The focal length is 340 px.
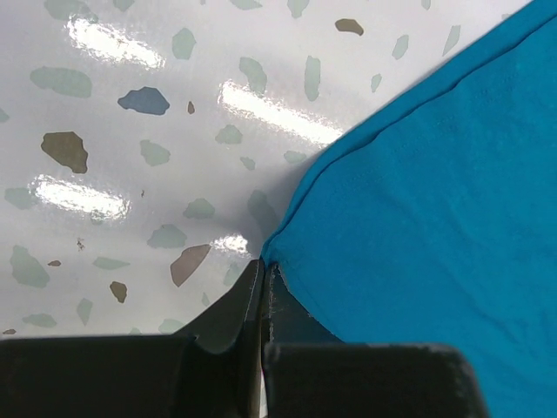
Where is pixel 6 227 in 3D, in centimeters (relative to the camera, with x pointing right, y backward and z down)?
(-12.0, -14.5, 0.7)

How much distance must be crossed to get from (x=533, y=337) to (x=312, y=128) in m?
0.249

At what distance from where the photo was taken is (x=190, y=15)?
0.447 feet

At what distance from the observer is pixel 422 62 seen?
16.8 centimetres

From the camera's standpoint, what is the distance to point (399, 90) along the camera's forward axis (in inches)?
6.69

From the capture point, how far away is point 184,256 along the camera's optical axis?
17.0 cm

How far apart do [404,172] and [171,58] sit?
129 millimetres

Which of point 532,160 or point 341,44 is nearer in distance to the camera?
point 341,44

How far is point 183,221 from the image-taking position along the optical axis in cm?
16.4

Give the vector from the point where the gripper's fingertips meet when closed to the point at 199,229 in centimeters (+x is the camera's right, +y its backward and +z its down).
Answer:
(-3.4, -2.0, -1.6)

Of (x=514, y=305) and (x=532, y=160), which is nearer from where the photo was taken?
(x=532, y=160)

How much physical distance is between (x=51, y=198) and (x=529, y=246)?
0.281 m

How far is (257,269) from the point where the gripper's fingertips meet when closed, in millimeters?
20

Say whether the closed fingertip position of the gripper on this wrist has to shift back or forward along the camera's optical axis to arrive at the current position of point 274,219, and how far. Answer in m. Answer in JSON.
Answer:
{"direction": "forward", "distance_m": 0.028}

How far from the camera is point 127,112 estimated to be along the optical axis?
0.142 m

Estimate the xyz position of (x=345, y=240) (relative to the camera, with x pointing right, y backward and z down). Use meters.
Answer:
(0.035, -0.194, 0.016)

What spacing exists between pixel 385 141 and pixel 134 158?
123 millimetres

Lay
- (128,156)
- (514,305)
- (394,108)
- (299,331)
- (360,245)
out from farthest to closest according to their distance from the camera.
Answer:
(514,305)
(360,245)
(394,108)
(128,156)
(299,331)

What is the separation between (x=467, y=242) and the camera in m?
0.213

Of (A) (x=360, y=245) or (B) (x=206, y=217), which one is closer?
(B) (x=206, y=217)

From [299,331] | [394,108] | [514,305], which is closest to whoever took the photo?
[299,331]

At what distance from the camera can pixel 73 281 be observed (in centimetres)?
16.0

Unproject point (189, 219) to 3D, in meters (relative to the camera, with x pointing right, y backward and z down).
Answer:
(-0.046, -0.165, 0.004)

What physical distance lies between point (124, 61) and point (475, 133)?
179 mm

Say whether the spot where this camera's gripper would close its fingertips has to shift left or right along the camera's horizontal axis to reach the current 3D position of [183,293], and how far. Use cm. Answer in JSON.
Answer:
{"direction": "left", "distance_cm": 4.5}

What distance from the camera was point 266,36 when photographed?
146 mm

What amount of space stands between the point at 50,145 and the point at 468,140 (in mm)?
206
